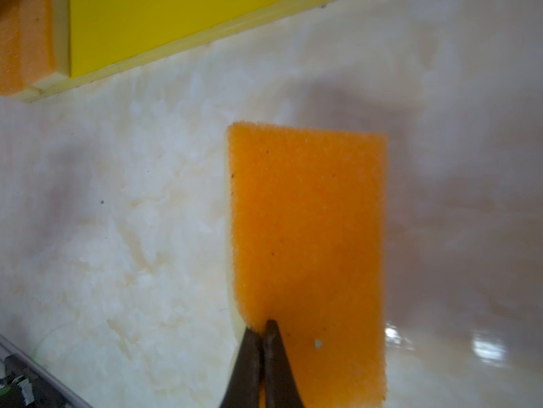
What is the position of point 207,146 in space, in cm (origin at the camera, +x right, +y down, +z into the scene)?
(-5.0, -4.1, 17.5)

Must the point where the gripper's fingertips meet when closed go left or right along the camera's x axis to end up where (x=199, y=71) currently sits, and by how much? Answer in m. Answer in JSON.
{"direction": "left", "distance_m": 0.051}

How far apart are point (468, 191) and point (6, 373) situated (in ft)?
2.18

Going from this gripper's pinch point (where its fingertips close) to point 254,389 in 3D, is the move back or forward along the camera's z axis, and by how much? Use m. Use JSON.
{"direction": "back", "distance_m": 0.032}

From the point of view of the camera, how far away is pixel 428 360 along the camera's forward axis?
0.12 m

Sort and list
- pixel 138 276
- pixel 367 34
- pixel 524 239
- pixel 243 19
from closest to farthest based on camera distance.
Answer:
pixel 524 239 < pixel 367 34 < pixel 243 19 < pixel 138 276

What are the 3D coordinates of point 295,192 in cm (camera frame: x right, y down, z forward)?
(0.9, -0.4, 9.1)

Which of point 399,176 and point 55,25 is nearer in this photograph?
point 399,176

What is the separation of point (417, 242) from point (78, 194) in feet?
1.12

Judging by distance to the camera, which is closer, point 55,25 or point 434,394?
point 434,394

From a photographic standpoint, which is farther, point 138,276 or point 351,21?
point 138,276

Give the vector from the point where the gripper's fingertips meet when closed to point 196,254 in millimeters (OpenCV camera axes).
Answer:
(-56, -12, 90)

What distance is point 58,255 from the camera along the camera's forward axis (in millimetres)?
292

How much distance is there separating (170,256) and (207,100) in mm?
126

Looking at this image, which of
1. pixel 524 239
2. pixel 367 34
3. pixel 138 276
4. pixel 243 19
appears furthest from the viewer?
pixel 138 276

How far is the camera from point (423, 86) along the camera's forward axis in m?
0.12

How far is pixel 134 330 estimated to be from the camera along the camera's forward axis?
0.731 ft

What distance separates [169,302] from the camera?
19.9 centimetres

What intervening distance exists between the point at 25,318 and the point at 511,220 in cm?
58.6

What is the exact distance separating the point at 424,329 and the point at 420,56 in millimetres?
126

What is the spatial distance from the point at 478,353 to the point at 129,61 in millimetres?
304

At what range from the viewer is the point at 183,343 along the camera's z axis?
193 mm

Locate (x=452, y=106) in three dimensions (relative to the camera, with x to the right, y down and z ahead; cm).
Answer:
(8.4, -4.2, 11.0)

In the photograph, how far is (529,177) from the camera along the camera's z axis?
0.329 ft

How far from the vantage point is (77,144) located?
261 millimetres

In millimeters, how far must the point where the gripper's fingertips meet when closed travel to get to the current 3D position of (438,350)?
92

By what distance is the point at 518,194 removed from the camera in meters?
0.10
